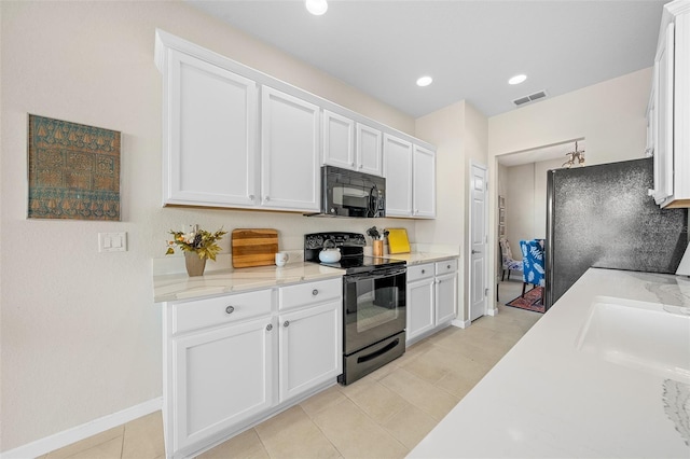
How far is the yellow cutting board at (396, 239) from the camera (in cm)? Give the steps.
Edge pixels: (398, 228), (398, 254)
Physical span ≈ 32.5 cm
Span in pixels = 254 - 228 = 26 px
Focal length ≈ 260 px
Depth = focal length · physical span / span in pixels = 260 · 32.5 / 26 = 325.0 cm
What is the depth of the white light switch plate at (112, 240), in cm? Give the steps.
Edge pixels: (98, 242), (127, 242)
Physical span ≈ 17.7 cm
Span in pixels = 127 - 98 = 29 px
Depth = focal length · physical span / span in pixels = 260 · 17.7 / 29 = 158.7 cm
